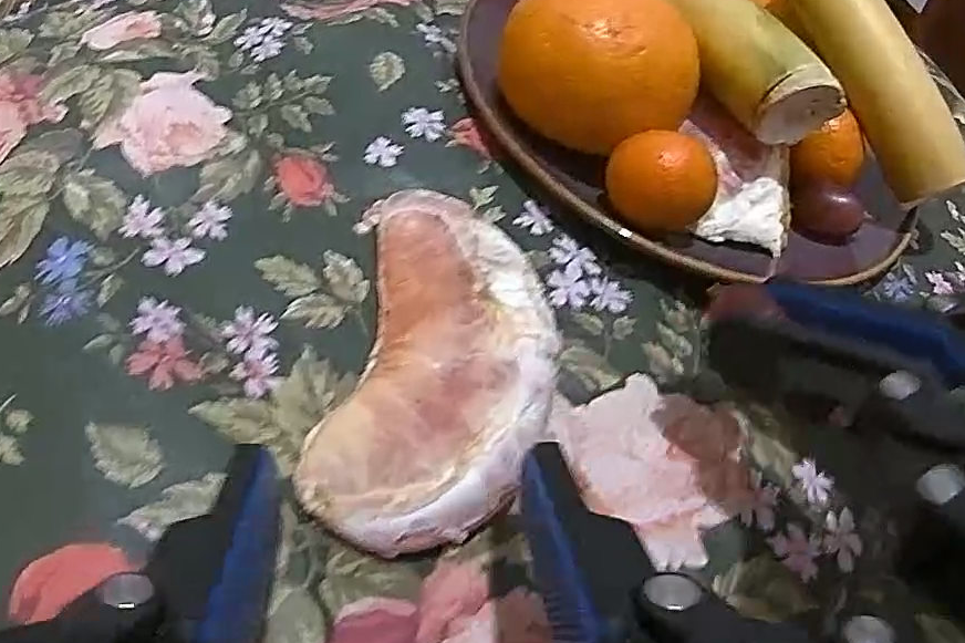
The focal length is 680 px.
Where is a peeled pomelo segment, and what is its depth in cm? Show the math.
Pixel: (435, 385)
Edge pixels: (367, 361), (547, 416)
Size in pixels = √((547 − 367)² + (416 − 361)²) = 188 px
Physical size ≈ 4.2 cm
Distance from the camera = focal length × physical size / size in pixels = 680 × 4.2 / 188 = 15.2 cm
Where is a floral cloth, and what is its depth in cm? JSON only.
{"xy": [14, 297], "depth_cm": 15.2}
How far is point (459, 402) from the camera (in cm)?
14.0
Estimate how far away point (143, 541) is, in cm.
12.0
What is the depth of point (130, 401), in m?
0.137
